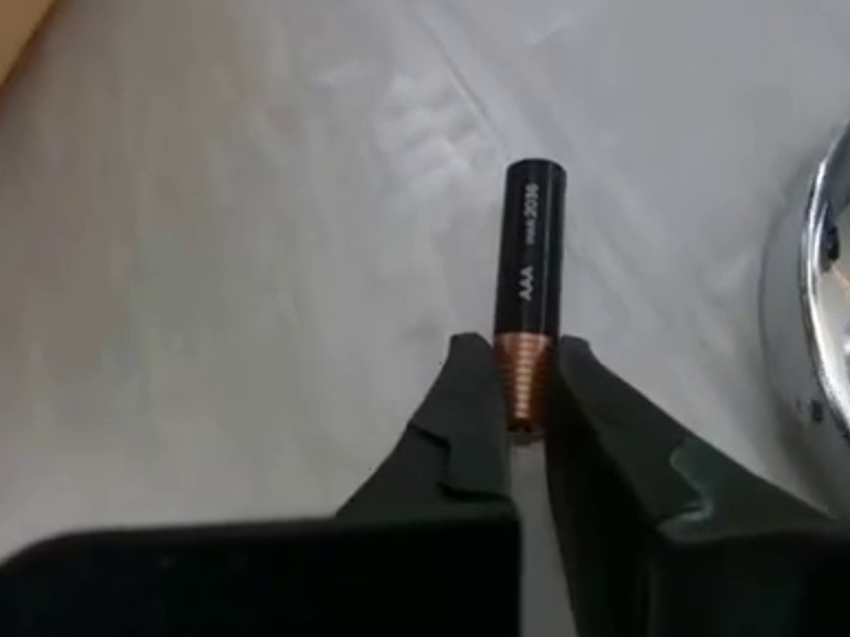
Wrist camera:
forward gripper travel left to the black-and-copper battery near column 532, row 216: 15 mm
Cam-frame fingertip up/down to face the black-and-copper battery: up
